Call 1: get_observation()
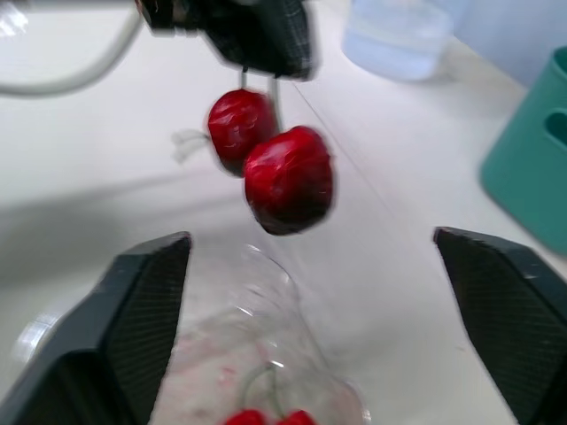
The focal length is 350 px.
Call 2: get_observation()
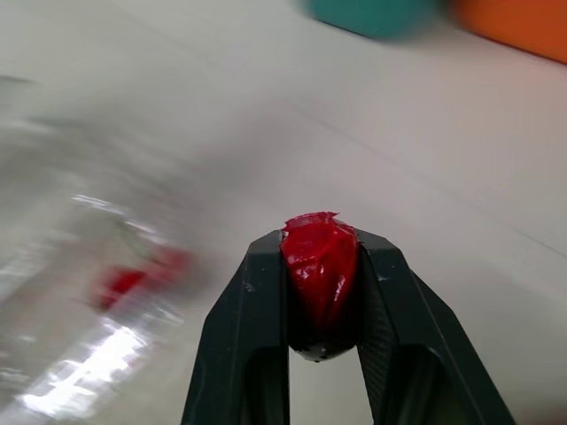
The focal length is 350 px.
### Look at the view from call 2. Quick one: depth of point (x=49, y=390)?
approx. 0.196 m

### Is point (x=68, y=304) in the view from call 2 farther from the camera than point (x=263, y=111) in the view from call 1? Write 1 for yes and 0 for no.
1

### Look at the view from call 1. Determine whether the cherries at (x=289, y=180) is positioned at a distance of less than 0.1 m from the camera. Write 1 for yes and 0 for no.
1

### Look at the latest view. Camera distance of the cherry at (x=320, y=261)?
approx. 0.069 m

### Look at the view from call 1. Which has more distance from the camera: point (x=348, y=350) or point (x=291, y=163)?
point (x=348, y=350)

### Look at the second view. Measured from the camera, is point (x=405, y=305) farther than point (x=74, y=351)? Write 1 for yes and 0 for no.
0

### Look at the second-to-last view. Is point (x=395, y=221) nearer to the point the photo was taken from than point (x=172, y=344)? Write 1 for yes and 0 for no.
0

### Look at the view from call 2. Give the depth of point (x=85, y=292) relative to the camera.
approx. 0.228 m

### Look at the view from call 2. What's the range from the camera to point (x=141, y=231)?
approx. 0.247 m

